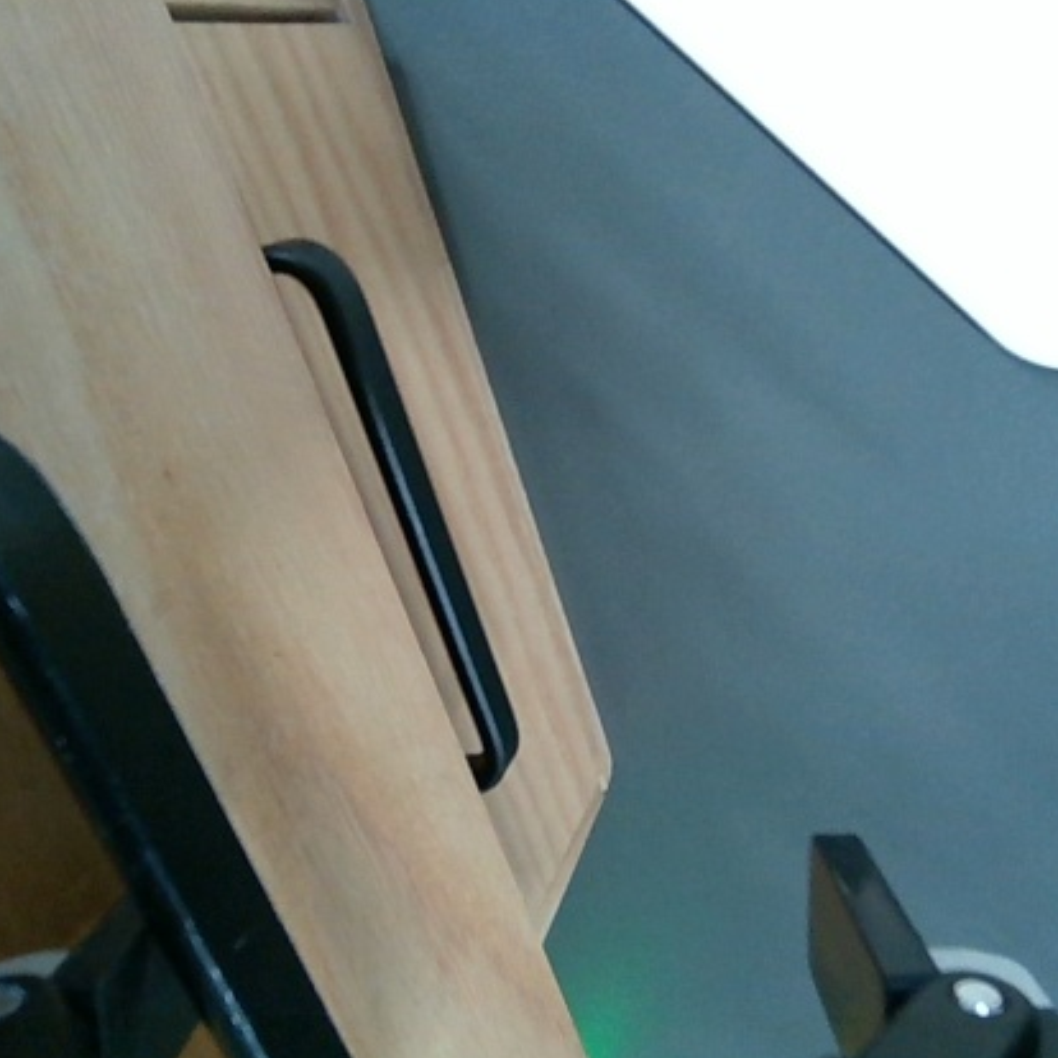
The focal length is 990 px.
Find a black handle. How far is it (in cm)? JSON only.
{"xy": [313, 264], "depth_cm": 24.2}
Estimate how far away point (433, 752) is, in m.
0.216
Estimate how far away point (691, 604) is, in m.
0.402
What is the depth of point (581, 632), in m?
0.426
